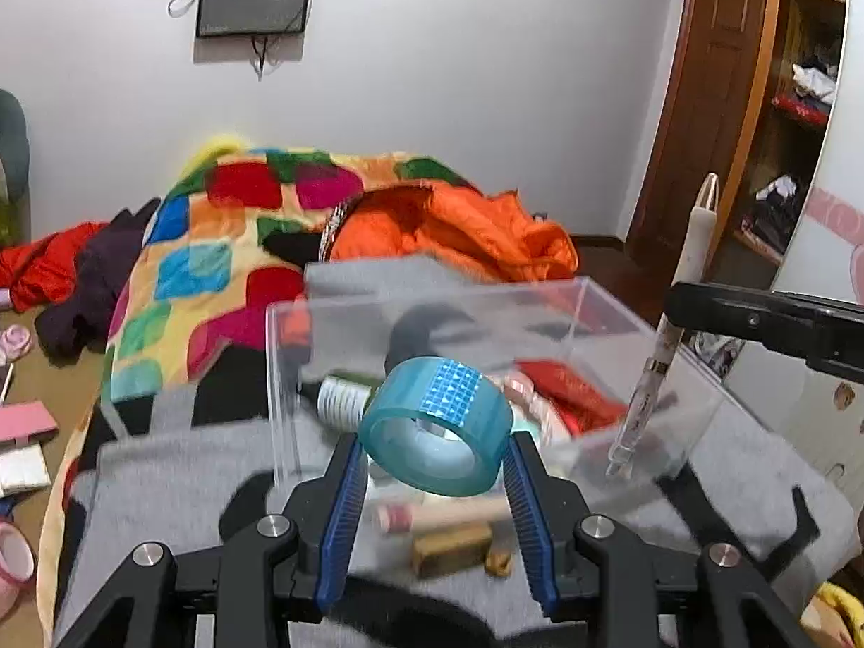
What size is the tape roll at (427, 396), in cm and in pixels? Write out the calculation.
True span ≈ 3.6 cm
Edges: (373, 399), (503, 451)
Apparent span = √((503 − 373)² + (451 − 399)²) = 140 px
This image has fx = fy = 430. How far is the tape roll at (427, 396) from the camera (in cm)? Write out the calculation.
Depth = focal length × true span / apparent span = 430 × 3.6 / 140 = 11.1 cm
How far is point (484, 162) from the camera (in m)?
1.914
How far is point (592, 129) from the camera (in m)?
1.997
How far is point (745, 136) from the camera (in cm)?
101.8
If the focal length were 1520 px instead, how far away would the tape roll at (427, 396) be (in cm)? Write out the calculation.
Depth = focal length × true span / apparent span = 1520 × 3.6 / 140 = 39.1 cm
